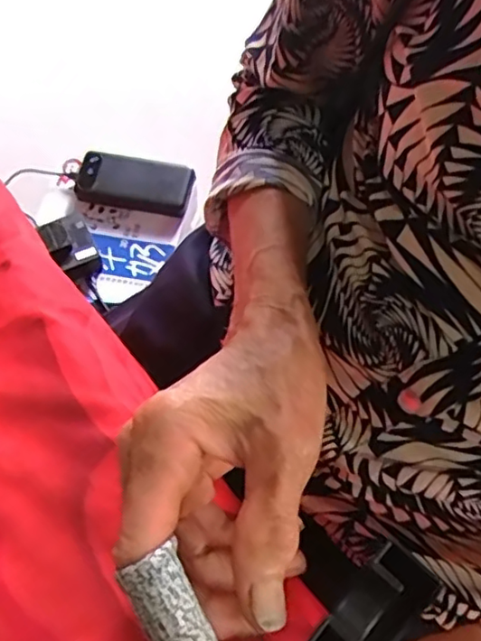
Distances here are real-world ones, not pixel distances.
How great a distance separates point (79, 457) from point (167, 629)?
0.13m

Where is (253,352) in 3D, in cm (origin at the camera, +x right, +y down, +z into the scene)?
(0.5, 1.3, 23.8)

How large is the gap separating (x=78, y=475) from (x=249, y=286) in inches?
5.00

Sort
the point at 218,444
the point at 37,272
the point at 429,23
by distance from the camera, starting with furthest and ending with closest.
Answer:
the point at 37,272
the point at 429,23
the point at 218,444

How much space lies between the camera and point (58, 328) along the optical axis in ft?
1.11

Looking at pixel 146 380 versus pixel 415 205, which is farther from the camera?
pixel 146 380

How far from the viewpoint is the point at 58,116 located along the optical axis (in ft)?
2.75

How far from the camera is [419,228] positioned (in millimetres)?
279

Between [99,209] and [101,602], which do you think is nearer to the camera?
[101,602]

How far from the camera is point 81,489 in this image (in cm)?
30.1

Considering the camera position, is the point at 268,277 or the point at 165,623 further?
the point at 268,277

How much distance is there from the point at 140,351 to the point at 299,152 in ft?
0.60

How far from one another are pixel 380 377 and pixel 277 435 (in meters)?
0.09

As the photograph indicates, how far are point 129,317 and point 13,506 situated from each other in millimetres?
181

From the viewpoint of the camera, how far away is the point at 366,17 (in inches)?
11.99

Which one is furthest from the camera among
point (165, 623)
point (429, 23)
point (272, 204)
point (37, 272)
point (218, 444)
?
point (37, 272)

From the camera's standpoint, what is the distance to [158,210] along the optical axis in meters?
0.84

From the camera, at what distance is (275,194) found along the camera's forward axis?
0.33 meters

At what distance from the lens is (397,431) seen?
0.997 ft

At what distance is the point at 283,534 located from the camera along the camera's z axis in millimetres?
206

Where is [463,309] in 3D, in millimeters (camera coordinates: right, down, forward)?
(98, -5, 267)

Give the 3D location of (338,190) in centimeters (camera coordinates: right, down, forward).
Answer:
(5.4, -7.2, 33.4)

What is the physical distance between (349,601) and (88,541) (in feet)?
0.43
